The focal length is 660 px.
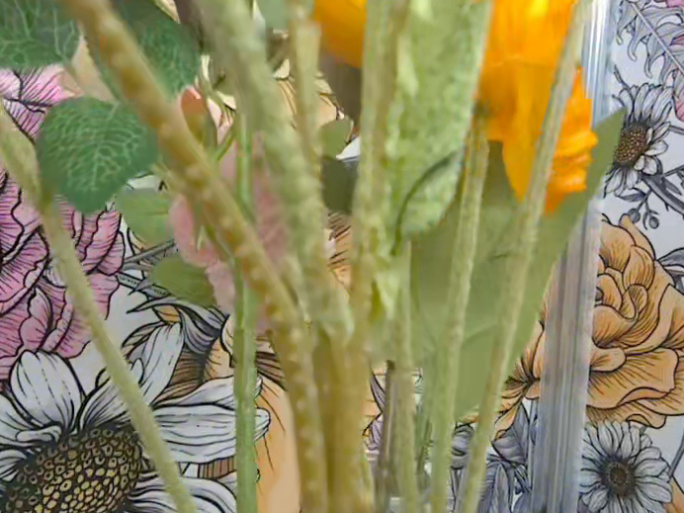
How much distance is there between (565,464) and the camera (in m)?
0.84

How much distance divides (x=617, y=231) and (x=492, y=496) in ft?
1.09

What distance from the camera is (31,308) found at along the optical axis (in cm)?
49.6

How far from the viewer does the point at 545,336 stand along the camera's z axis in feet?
2.74

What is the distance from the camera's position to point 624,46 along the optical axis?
0.78 m

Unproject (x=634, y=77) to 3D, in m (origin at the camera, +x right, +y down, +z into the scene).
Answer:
(0.337, -0.195, 0.766)

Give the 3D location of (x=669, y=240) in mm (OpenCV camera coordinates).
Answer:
(361, -18, 738)

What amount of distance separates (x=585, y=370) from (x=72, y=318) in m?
0.60

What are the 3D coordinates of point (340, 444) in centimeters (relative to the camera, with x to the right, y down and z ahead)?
(0.0, 2.2, 8.4)

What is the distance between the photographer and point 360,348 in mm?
83

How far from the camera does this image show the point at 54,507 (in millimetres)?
521

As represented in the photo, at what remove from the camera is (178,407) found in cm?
57.0

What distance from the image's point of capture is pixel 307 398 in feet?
0.27

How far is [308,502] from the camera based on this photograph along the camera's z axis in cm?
8.5
